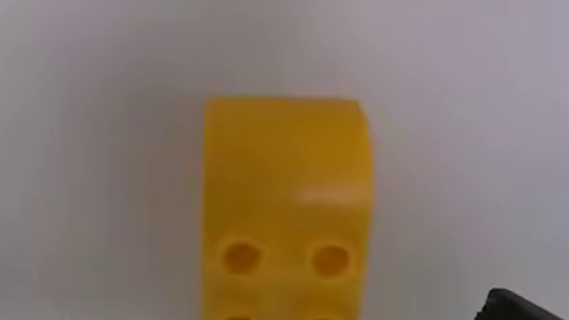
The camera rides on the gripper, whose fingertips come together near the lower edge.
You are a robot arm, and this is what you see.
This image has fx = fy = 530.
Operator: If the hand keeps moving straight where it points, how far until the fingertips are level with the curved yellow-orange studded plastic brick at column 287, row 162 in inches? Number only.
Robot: 0.5
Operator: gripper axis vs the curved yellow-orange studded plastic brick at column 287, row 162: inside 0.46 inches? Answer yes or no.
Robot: No
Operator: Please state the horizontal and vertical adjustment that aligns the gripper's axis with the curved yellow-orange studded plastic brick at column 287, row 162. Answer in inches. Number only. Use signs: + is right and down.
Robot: [0.5, -1.0]
